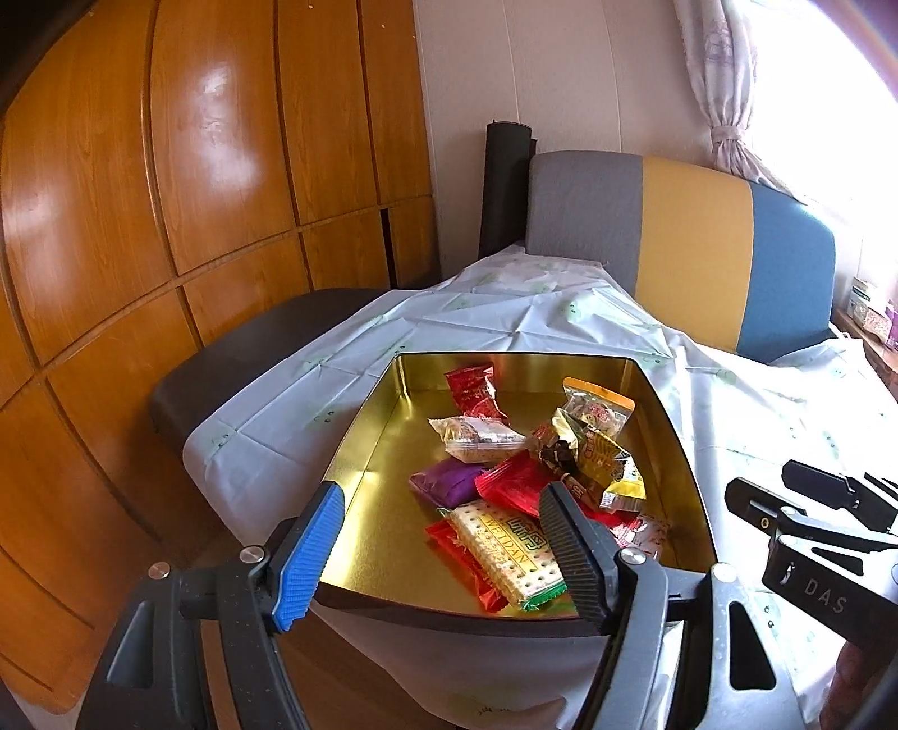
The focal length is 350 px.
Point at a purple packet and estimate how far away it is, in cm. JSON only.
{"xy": [449, 478], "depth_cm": 26.7}
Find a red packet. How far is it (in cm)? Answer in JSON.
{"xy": [517, 489], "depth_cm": 23.4}
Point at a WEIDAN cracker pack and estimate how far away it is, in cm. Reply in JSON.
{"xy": [505, 556], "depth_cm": 19.2}
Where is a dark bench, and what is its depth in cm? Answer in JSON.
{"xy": [253, 360], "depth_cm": 55.0}
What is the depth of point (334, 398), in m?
0.424
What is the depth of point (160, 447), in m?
0.603
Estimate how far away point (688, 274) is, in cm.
78.9
